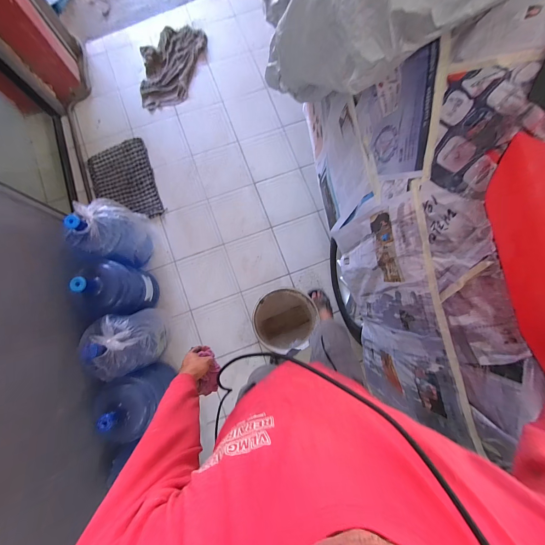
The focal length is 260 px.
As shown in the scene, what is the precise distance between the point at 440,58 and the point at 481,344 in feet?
2.078

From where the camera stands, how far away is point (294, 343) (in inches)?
48.04

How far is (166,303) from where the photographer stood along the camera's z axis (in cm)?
143.7

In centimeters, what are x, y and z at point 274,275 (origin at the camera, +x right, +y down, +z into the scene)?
(1.3, 1.9, 147.6)

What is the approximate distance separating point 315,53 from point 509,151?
0.511 m

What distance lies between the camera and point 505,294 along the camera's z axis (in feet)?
1.769

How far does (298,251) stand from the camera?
58.95 inches

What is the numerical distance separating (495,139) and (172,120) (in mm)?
1641

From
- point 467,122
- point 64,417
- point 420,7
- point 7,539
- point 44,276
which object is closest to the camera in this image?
point 420,7

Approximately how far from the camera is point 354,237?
95.7 centimetres

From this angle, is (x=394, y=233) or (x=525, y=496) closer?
(x=525, y=496)

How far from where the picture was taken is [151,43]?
1657 millimetres

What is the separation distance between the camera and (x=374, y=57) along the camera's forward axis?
1.821ft

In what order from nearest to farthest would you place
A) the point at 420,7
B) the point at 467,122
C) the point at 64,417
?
the point at 420,7
the point at 467,122
the point at 64,417

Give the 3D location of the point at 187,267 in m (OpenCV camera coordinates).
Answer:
(-0.482, -0.029, 1.488)

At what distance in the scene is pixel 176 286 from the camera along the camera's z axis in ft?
4.806

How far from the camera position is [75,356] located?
3.476ft

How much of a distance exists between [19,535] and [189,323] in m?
0.877

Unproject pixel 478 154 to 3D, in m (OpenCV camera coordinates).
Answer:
(0.423, -0.243, 0.538)

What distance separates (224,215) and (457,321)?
1.261m

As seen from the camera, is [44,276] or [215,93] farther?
[215,93]

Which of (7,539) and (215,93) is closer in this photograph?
(7,539)

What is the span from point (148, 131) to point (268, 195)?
2.716 feet
